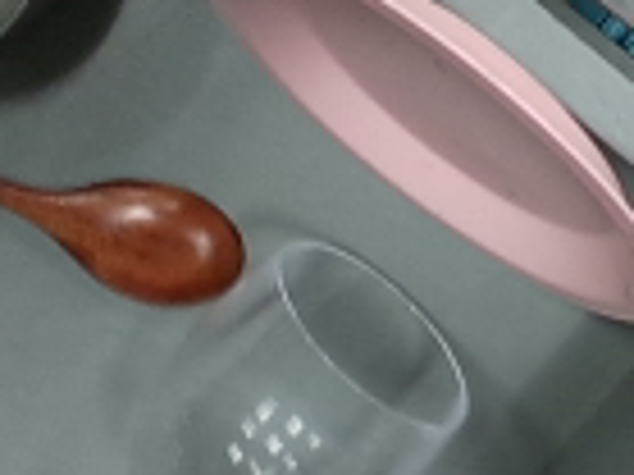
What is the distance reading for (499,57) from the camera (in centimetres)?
32.7

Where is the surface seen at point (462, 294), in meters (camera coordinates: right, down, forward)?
(0.050, 0.020, 0.477)

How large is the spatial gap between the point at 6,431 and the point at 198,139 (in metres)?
0.129

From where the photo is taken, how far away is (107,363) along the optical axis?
1.652ft

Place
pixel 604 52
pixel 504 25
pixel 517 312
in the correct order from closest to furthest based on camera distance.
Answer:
1. pixel 504 25
2. pixel 604 52
3. pixel 517 312

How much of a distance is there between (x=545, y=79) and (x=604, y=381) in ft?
0.550

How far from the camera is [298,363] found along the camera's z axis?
0.408 m

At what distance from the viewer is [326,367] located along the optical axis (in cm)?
40.5

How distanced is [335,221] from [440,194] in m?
0.043

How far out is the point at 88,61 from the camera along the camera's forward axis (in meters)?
0.479

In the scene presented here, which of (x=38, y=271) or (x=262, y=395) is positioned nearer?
(x=262, y=395)

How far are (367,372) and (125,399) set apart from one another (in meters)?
0.087

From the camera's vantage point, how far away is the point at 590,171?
0.320 meters

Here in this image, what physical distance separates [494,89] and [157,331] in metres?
0.214

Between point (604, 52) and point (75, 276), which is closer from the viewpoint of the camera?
point (604, 52)

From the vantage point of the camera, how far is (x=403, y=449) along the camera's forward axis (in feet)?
1.369

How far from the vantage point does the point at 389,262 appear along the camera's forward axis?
47.8 centimetres

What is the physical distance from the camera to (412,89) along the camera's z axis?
1.372 ft

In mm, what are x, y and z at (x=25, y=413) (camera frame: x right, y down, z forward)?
(-102, 63, 513)

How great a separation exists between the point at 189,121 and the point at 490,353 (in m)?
0.129

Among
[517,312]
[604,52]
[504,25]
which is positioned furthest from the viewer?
[517,312]

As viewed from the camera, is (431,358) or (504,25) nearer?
(504,25)

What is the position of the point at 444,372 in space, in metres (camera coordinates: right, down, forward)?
(0.043, 0.046, 0.470)
